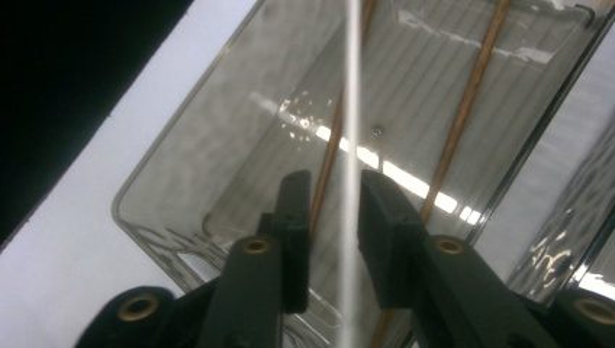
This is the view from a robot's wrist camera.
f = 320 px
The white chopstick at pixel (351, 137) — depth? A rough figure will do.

approximately 215 mm

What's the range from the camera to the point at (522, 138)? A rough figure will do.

approximately 182 mm

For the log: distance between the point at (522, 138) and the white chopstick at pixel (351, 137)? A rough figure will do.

approximately 101 mm

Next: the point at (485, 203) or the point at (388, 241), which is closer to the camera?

the point at (388, 241)

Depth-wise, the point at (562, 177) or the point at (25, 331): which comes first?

the point at (562, 177)

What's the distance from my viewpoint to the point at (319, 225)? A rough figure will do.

approximately 205 mm

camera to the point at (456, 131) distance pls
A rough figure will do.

approximately 192 mm

